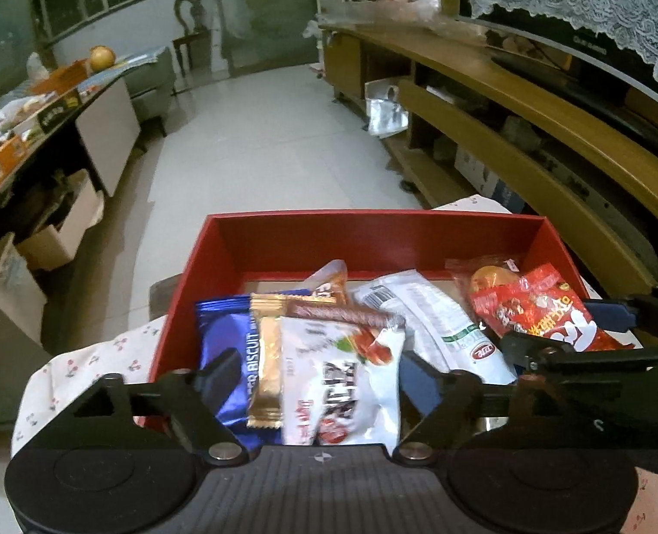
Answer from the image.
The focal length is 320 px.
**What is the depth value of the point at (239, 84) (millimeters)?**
Depth: 1812 mm.

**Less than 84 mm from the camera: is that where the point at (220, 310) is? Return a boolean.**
False

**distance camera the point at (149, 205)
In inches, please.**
35.4 in or so.

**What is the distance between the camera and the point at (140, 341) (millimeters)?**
Maybe 240 mm.

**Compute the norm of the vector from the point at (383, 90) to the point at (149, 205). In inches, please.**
31.4 in or so.

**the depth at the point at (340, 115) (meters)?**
Somewhere near 1.264 m.

